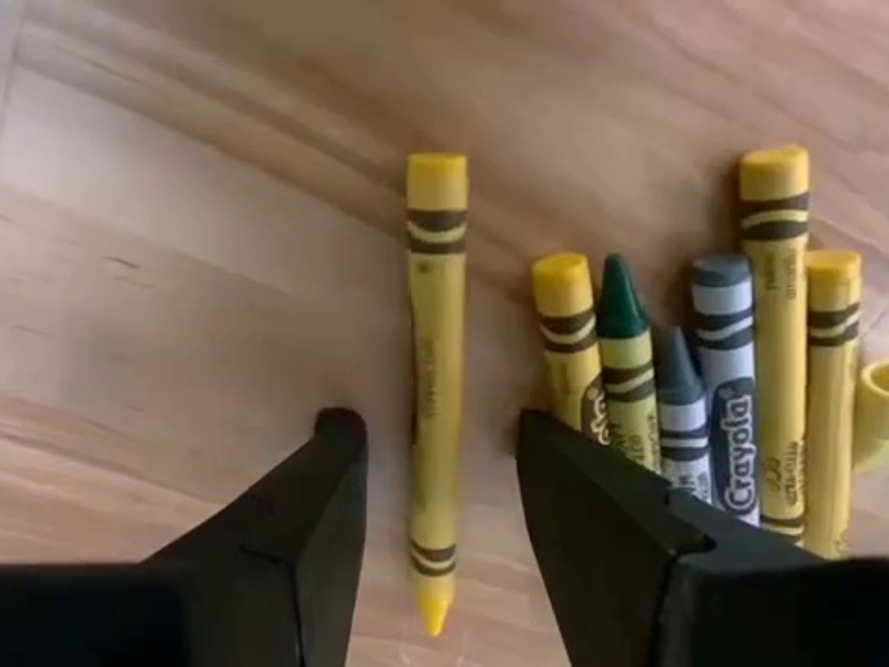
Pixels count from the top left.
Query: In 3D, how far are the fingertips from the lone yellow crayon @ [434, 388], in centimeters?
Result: 1.4 centimeters
